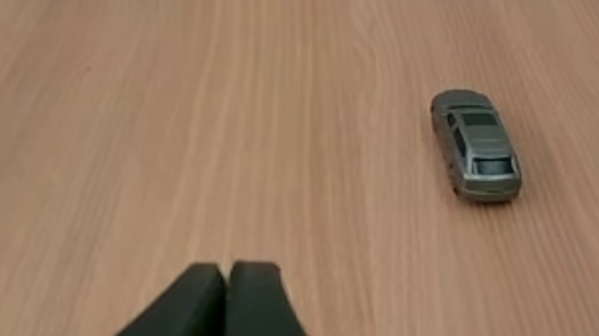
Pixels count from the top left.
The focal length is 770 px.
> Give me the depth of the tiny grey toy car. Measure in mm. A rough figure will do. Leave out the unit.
305
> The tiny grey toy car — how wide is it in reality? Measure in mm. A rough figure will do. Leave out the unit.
27
